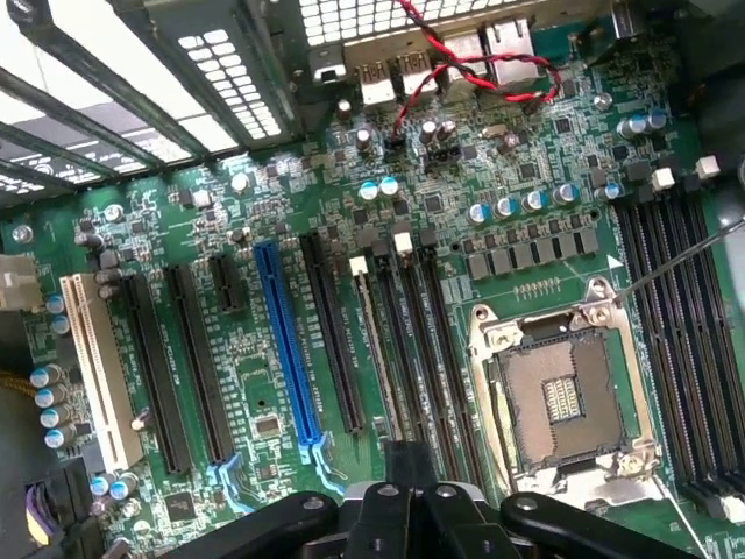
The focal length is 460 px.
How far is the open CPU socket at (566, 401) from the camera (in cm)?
21.6
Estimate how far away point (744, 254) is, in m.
0.209
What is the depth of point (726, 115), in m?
0.196
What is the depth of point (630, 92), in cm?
21.1
